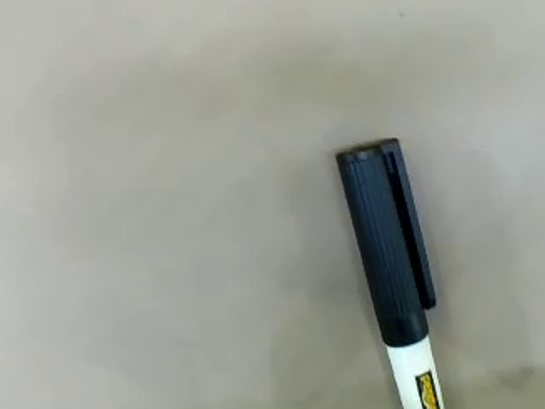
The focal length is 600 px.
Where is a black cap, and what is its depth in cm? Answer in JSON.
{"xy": [373, 173], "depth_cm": 14.1}
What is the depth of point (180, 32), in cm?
14.3
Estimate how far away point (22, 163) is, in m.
0.151
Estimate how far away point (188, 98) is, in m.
0.147
